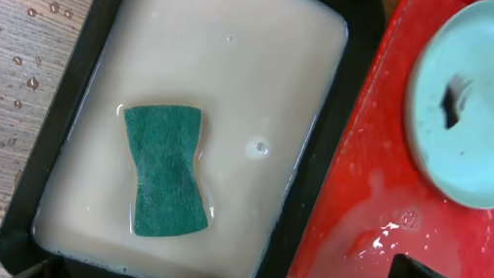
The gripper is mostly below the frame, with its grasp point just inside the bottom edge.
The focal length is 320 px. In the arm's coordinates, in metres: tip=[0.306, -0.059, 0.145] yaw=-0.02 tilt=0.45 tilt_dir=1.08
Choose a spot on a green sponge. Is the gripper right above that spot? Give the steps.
Green sponge: pixel (167, 169)
Going straight down, the gripper lands at: (186, 195)
Gap right in the picture ≈ -0.013 m
Gap up in the picture ≈ 0.019 m
Picture right, in the arm's axes = (cos(yaw), sin(yaw)) = (cos(-0.02), sin(-0.02)) = (1.000, -0.020)
Picture up, in the arm's axes = (-sin(yaw), cos(yaw)) = (0.020, 1.000)
Move = gap right × picture right + gap up × picture up = -0.013 × (1.000, -0.020) + 0.019 × (0.020, 1.000) = (-0.013, 0.019) m
Target = tip + move = (0.306, -0.059) + (-0.013, 0.019) = (0.293, -0.040) m
Distance to move = √((-0.013)² + 0.019²) = 0.023 m
Lined up (within 0.02 m)? 0.023 ≥ 0.02, so no
